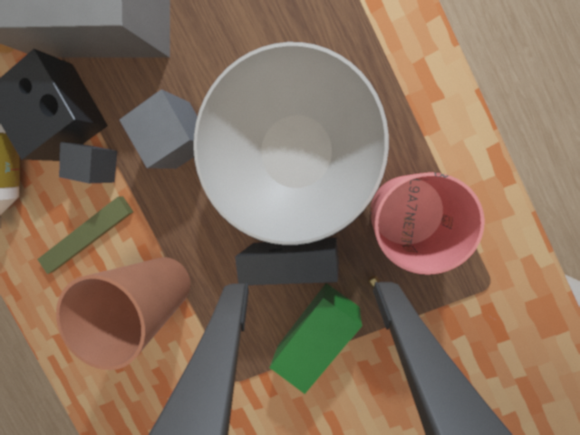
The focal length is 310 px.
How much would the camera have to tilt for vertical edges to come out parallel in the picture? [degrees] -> 77
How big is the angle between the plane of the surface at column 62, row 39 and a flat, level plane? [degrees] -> 90
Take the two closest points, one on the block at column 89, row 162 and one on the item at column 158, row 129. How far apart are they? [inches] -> 2.0
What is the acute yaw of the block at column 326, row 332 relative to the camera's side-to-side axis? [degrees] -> 56
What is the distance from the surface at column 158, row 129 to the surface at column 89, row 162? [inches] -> 3.6
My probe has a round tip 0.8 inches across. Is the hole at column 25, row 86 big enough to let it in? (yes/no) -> no
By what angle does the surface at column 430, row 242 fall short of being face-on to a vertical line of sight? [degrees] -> 87
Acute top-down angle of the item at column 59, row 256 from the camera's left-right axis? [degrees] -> 34
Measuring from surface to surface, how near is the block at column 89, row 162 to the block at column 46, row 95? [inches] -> 0.2
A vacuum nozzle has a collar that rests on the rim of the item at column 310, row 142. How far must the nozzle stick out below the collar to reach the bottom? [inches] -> 2.0
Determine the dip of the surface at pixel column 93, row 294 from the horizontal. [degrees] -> 83
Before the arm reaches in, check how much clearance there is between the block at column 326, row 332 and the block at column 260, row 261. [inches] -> 0.8
